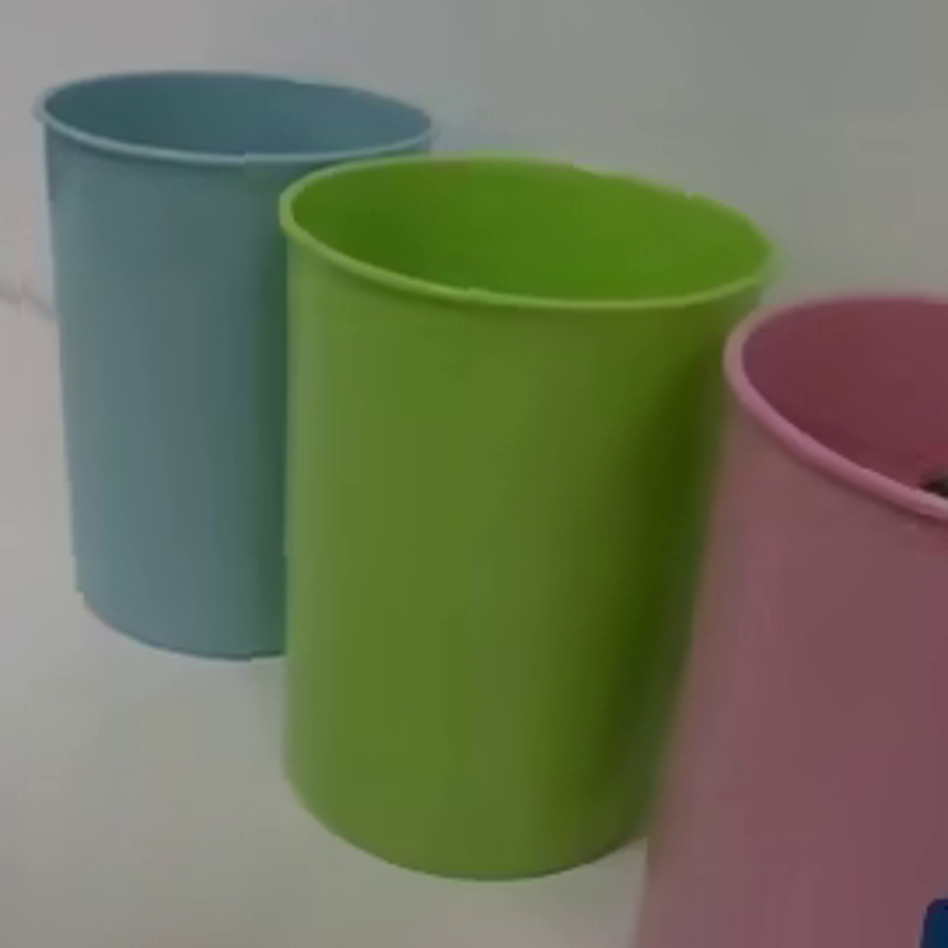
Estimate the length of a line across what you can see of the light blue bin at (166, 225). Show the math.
Actual size ≈ 26.7 cm
Edges: (234, 75), (234, 655)
Apparent size = 655 - 75 = 580 px
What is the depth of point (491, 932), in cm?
47.5
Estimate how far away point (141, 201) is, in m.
0.507
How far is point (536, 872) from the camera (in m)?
0.501
